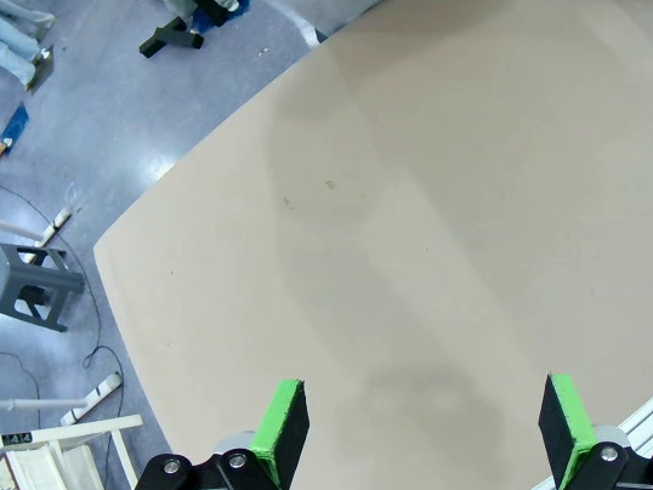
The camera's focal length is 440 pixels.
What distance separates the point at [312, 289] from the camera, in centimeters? roughly 49.3 centimeters
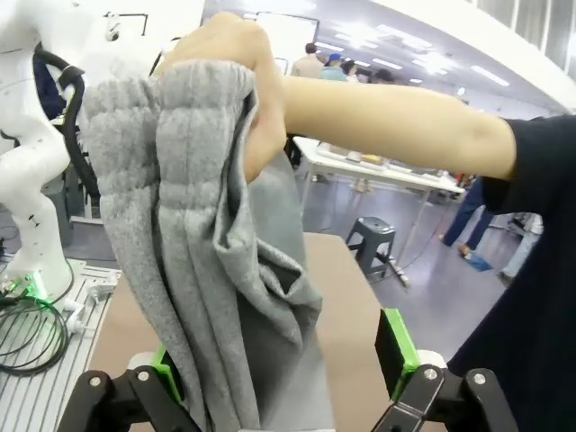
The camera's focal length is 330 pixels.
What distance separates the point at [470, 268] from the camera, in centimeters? roughly 281.8 centimeters
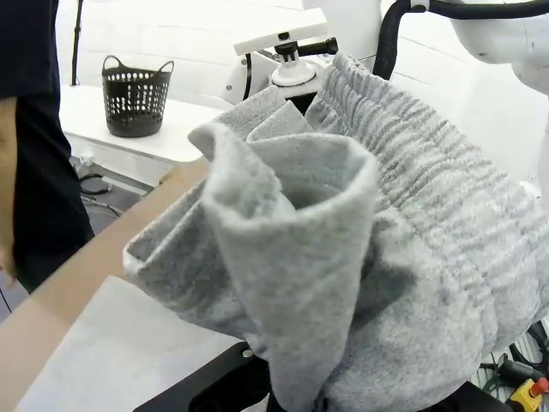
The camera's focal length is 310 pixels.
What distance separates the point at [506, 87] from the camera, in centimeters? roughly 116.4 centimeters
